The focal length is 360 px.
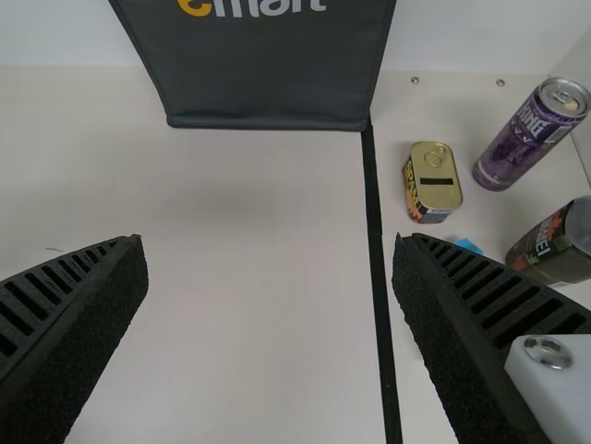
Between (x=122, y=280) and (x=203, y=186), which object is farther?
(x=203, y=186)

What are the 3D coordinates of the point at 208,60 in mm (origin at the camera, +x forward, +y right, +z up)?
(437, -107, 195)

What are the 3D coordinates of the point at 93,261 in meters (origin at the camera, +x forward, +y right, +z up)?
(0.096, -0.054, -0.011)

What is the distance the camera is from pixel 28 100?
0.561m

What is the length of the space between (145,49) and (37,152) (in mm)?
241

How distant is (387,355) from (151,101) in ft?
1.632

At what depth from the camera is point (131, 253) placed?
0.338ft

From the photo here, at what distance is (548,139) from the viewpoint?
398mm

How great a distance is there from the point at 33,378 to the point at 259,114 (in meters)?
0.491

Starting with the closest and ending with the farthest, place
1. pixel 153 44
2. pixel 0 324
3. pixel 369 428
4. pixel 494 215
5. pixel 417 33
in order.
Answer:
1. pixel 0 324
2. pixel 369 428
3. pixel 153 44
4. pixel 494 215
5. pixel 417 33

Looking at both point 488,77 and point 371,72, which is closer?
point 371,72

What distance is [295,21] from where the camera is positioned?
1.276ft

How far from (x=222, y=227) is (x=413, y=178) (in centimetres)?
25.5

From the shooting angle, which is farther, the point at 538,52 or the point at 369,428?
the point at 538,52

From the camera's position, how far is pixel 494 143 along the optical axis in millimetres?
468

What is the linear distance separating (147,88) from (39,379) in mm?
596

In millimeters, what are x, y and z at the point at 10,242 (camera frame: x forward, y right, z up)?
(461, -367, -27)

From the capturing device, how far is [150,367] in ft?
1.319

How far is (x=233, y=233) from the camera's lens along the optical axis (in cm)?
47.1

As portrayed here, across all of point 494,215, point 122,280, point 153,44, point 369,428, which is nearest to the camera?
point 122,280

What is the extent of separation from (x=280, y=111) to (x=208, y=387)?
14.37 inches

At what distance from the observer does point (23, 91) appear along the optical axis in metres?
0.569

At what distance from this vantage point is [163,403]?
0.387 m
